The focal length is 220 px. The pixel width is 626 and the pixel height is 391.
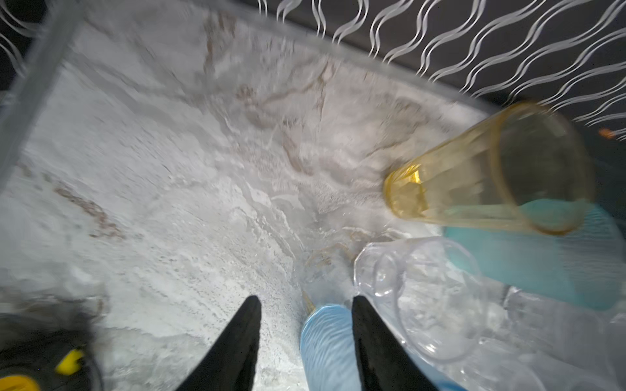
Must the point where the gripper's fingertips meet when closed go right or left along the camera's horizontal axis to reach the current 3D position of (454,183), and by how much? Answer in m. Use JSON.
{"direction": "right", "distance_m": 0.114}

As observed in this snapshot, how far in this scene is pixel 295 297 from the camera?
225mm

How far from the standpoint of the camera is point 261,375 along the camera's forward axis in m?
0.206

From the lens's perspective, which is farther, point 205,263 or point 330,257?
point 330,257

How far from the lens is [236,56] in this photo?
25.3cm

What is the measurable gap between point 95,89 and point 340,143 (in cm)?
25.5

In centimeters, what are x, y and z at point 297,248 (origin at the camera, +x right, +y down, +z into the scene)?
(-1.2, 6.3, 23.4)

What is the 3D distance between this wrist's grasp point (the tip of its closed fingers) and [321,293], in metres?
0.148

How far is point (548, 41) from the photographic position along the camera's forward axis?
0.266 m

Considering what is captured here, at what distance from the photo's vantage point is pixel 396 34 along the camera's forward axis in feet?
0.953

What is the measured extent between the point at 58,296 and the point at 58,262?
0.084 ft

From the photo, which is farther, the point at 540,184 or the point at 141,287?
the point at 141,287

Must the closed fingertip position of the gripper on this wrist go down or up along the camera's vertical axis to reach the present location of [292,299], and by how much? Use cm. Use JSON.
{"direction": "down", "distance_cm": 6.0}

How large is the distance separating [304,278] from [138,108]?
23.3 centimetres

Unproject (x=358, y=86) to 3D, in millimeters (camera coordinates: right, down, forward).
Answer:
(65, -120, 286)

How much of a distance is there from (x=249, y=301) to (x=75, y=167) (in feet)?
0.736

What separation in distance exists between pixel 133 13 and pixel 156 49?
0.149 feet

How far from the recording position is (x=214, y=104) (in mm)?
238

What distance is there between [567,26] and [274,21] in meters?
0.341

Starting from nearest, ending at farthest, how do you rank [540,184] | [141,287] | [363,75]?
[540,184], [141,287], [363,75]

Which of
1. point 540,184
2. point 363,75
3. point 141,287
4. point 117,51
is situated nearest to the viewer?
point 540,184

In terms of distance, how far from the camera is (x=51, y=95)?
20.4cm

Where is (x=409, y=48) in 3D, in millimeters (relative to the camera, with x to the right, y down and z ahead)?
(141, -177, 305)

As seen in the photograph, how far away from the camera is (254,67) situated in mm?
256

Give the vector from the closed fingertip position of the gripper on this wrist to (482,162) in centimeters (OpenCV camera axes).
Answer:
(11.5, -6.4, 4.9)

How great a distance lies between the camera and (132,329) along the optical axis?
18.9 cm

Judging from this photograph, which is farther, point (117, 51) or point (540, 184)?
point (117, 51)
